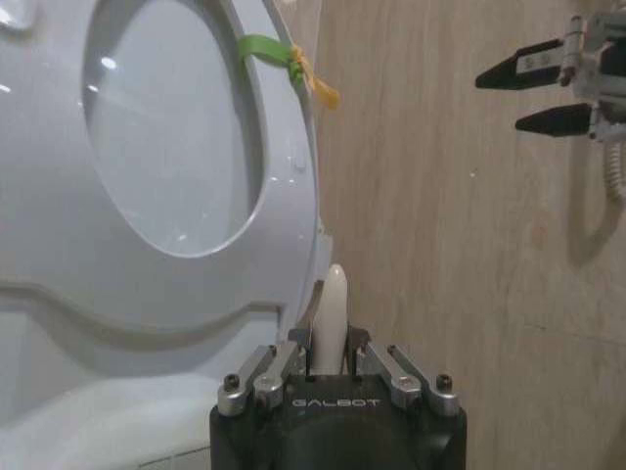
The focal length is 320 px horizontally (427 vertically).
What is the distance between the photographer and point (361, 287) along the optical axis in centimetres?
74.9

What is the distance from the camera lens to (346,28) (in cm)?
90.9

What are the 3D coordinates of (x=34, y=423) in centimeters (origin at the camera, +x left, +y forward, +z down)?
(23.6, 26.7, 11.7)

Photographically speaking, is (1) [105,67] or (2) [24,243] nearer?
(2) [24,243]

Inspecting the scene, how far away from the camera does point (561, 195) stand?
49.9 cm

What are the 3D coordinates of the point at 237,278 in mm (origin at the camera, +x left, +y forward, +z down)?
(93, 384, 36)

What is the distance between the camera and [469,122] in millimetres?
624

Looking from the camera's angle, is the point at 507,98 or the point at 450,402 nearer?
the point at 450,402

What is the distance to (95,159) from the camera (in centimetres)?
27.4

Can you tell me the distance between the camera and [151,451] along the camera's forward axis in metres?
0.249

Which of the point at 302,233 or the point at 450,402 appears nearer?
the point at 450,402

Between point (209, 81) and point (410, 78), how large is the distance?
49.0 cm

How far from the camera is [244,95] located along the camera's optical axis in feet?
1.509

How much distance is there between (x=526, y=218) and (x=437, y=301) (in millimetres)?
189

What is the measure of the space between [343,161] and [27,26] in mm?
671

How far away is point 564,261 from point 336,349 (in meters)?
0.490

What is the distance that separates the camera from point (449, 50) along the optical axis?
677 millimetres

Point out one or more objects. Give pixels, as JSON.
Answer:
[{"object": "toilet brush", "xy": [330, 317]}]
